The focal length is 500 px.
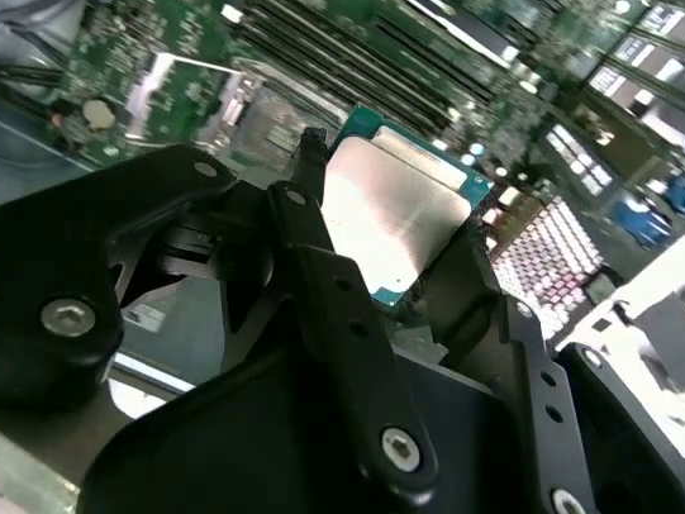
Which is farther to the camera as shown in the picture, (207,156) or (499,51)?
(499,51)

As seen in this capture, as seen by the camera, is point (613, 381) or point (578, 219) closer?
point (613, 381)

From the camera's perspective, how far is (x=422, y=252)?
0.150 m

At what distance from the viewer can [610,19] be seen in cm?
28.9

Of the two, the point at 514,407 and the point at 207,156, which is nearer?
the point at 514,407

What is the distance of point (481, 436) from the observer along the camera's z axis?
8.0 centimetres

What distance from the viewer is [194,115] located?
0.335 metres

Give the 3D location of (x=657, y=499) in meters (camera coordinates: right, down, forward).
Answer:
(0.051, 0.039, 0.082)

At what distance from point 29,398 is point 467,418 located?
63 millimetres

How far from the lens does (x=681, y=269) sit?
0.676 ft

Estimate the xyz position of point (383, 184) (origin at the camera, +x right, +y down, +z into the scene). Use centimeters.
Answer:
(1.1, -2.0, 14.0)

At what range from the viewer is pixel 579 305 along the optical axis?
0.787 ft

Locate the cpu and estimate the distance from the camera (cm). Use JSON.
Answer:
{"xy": [393, 217], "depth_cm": 14.5}

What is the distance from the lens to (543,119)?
32.5 cm

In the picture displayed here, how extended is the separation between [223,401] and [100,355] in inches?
0.65

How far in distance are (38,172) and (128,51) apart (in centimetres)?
9.8

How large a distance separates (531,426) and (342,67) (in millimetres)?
277

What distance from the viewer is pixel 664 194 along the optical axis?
8.97 inches
